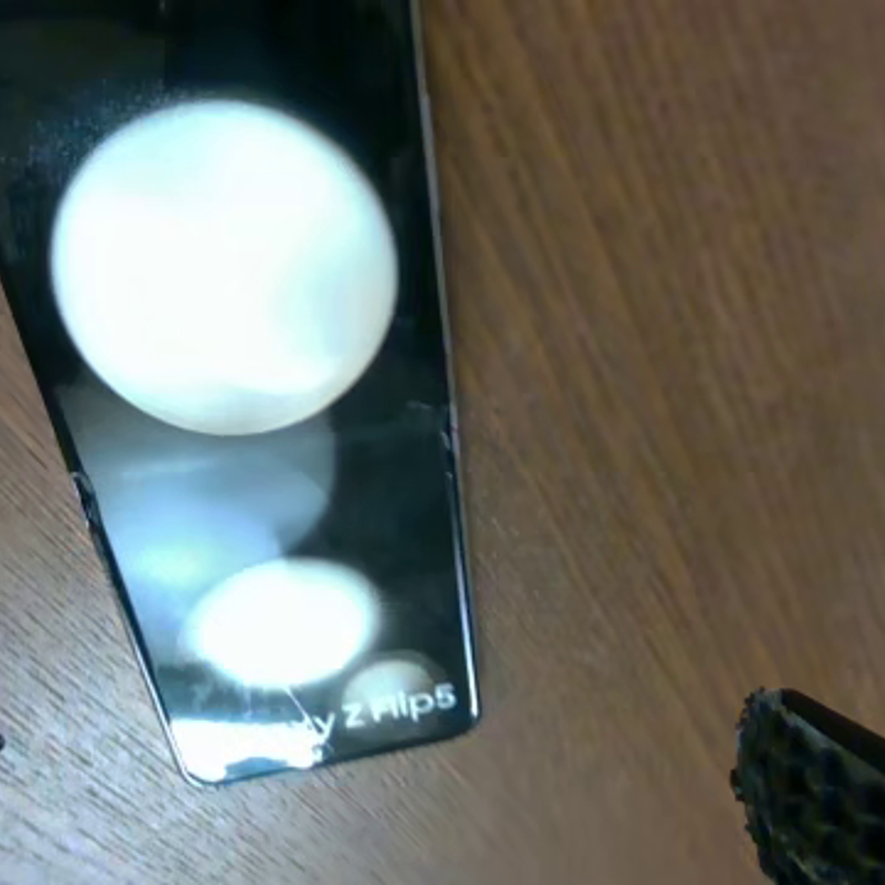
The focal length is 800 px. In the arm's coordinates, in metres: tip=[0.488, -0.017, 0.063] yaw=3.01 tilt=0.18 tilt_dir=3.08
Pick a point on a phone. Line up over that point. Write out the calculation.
Phone: pixel (279, 524)
Spot straight below the gripper: (319, 473)
Gap right in the picture ~ -0.008 m
Gap up in the picture ~ -0.010 m
Picture right, in the arm's axes = (cos(yaw), sin(yaw)) = (cos(3.01), sin(3.01)) = (-0.991, 0.131)
Picture up, in the arm's axes = (-sin(yaw), cos(yaw)) = (-0.131, -0.991)
Move = gap right * picture right + gap up * picture up = -0.008 * (-0.991, 0.131) + (-0.010) * (-0.131, -0.991) = (0.009, 0.009) m
Goal = tip + move = (0.488, -0.017) + (0.009, 0.009) = (0.497, -0.008) m
Distance to move = sqrt(0.009**2 + 0.009**2) = 0.013 m
Lined up to begin with (within 0.02 m)? 0.013 < 0.02, so yes
